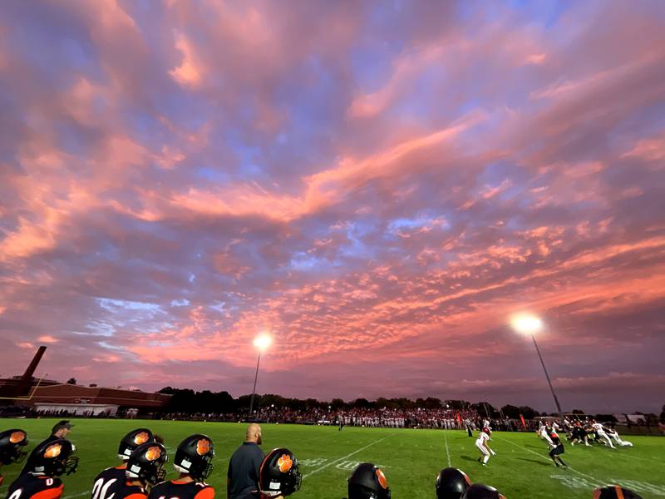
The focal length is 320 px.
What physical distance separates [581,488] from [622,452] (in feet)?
52.6

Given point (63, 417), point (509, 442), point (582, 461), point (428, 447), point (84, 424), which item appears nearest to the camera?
point (582, 461)

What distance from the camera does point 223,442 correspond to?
21562 millimetres

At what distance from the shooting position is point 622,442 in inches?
1005

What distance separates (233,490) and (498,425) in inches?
2686

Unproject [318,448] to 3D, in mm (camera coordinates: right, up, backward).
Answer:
(-869, -12620, -20328)

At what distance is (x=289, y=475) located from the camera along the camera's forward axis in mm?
4078

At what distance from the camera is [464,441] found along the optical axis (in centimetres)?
2936

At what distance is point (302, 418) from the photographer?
2640 inches

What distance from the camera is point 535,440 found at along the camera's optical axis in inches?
1246

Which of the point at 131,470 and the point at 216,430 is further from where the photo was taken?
the point at 216,430

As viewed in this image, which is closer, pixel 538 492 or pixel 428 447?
pixel 538 492

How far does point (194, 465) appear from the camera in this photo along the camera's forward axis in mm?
4395

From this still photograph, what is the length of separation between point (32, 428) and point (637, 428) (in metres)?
71.3

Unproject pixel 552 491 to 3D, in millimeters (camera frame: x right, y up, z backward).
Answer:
(7381, -8134, -10766)

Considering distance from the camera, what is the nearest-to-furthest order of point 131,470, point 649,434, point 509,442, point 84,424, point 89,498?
point 131,470 → point 89,498 → point 509,442 → point 84,424 → point 649,434

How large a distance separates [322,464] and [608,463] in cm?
1517

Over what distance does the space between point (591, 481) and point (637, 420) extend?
5378 centimetres

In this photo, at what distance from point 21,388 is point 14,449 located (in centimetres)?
9627

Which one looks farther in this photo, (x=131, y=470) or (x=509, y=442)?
(x=509, y=442)

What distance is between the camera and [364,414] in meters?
69.6

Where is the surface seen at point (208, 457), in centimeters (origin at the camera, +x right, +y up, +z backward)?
(-177, -296, -458)

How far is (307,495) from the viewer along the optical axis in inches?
371
